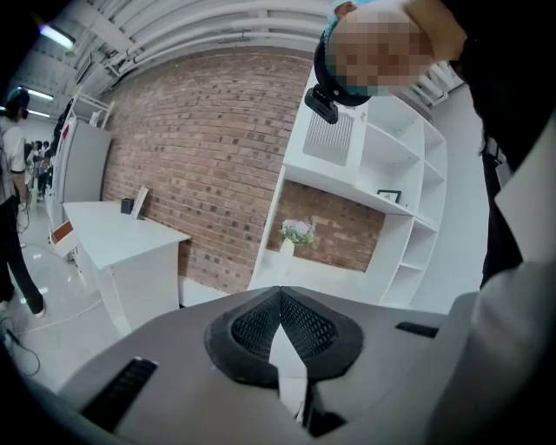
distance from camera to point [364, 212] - 77.5 cm
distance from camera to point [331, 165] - 45.2 cm
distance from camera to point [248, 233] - 81.4 cm
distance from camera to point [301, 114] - 43.0 cm
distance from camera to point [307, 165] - 45.6 cm
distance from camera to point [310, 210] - 78.4 cm
